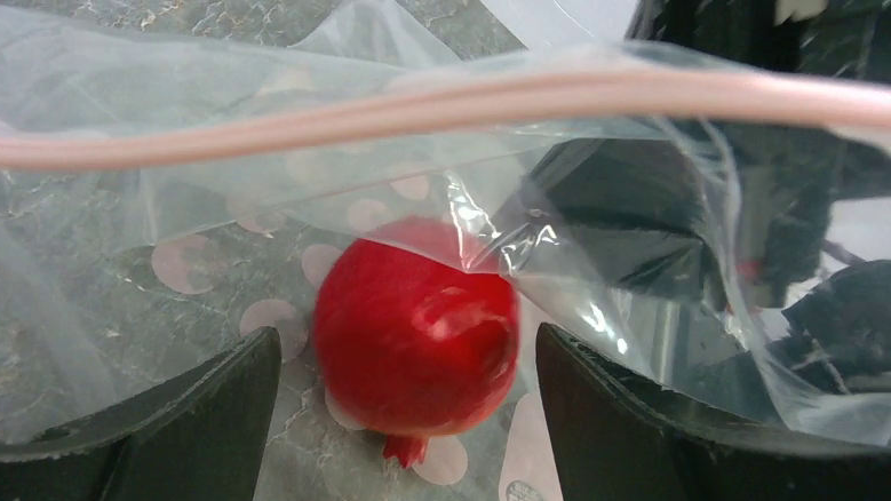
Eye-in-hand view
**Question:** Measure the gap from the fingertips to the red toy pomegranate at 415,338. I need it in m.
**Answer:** 0.006 meters

